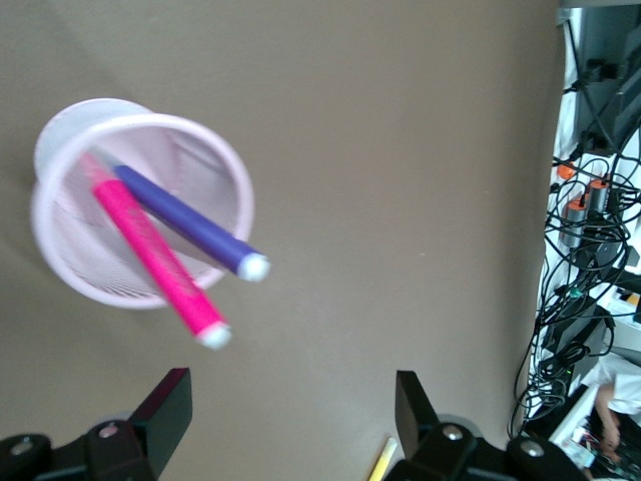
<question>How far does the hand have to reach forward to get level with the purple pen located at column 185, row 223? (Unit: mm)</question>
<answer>approx. 18 mm</answer>
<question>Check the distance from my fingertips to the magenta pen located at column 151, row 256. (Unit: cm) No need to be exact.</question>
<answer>approx. 8 cm</answer>
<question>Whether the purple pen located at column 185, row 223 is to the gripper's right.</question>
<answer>no</answer>
